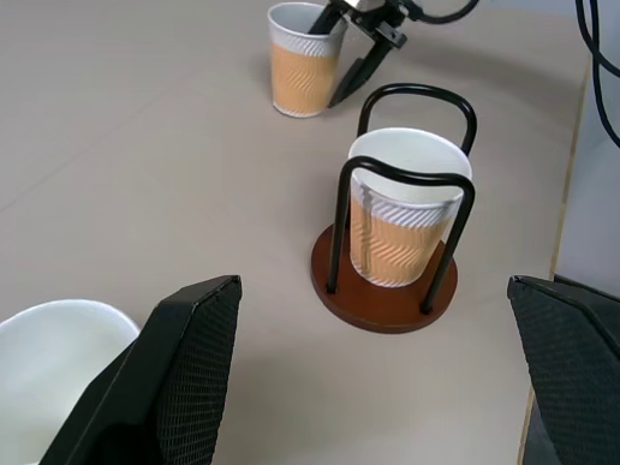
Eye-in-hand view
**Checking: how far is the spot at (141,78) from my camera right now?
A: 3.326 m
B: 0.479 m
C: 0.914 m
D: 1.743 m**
B

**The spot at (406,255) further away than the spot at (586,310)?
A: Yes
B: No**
A

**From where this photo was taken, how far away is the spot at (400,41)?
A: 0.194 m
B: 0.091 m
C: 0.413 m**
C

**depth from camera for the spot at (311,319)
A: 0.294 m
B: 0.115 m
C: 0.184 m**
A

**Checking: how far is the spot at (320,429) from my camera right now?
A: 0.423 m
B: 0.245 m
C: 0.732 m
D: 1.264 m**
B

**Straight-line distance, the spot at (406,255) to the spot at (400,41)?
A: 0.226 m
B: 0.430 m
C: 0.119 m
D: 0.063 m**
A

